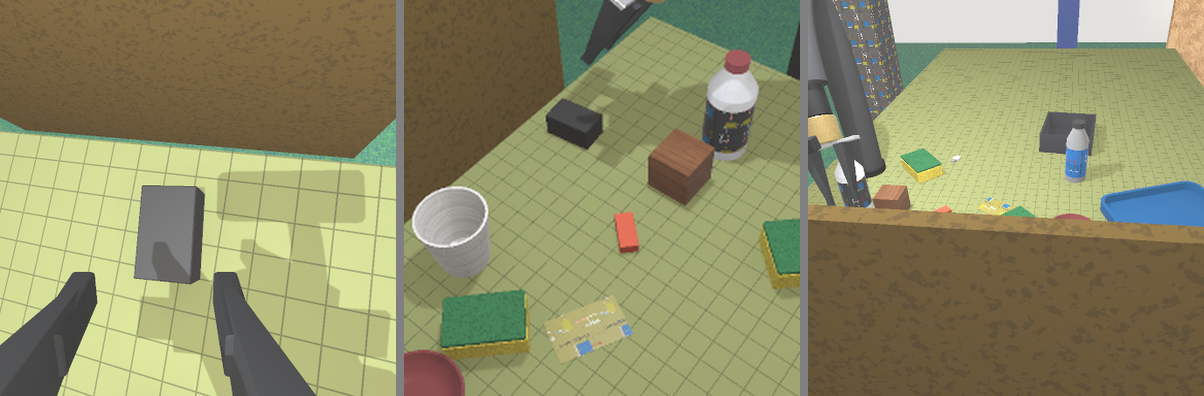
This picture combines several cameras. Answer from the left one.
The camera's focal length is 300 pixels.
As for the spot at pixel <16, 183> and the spot at pixel <325, 283>, the farther away is the spot at pixel <16, 183>.
The box located at <170, 234> has a depth from the camera of 21.1 centimetres.
The real-world distance between the box located at <170, 234> and the spot at pixel <325, 283> is approximately 11.5 centimetres.
The spot at pixel <276, 230> appears at a camera distance of 23.2 centimetres.
The scene depth at the spot at pixel <143, 315> is 24.1 centimetres.
